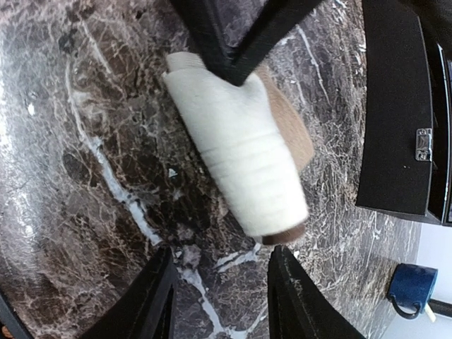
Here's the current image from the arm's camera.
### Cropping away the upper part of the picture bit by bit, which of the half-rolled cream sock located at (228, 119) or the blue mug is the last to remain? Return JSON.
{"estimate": "the blue mug"}

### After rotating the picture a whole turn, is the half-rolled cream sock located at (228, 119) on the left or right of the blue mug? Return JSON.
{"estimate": "left"}

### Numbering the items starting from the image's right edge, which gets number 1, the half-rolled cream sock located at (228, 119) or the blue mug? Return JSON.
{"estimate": "the blue mug"}

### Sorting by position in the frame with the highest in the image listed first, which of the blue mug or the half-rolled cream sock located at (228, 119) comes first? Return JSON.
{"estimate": "the half-rolled cream sock"}

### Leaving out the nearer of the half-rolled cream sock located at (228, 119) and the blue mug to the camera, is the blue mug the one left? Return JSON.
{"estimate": "yes"}

